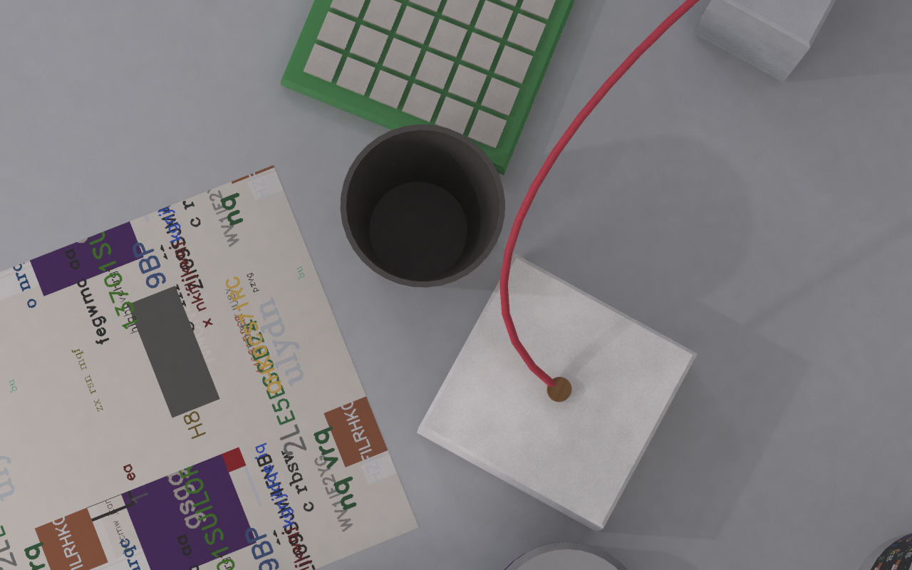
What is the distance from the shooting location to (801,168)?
62.97 inches

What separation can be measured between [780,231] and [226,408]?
31.4 centimetres

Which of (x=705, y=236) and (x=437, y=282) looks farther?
(x=705, y=236)

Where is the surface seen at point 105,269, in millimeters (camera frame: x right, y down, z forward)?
(-188, -8, 1578)

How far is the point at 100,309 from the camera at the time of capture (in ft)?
5.167

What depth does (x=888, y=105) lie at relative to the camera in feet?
5.268

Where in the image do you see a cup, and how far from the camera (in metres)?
(422, 205), 1.585 metres

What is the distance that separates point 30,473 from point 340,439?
165 mm

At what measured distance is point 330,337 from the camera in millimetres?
1578

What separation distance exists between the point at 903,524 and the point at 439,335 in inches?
10.56

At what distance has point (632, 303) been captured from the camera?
5.205 ft

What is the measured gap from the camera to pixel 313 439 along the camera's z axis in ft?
5.153

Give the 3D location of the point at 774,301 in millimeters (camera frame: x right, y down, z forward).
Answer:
(172, 9, 1590)

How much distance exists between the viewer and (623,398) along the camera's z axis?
5.037ft

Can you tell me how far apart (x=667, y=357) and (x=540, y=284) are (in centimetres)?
7.6

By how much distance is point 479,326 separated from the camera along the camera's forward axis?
1.537 metres

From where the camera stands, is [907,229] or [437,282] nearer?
[437,282]
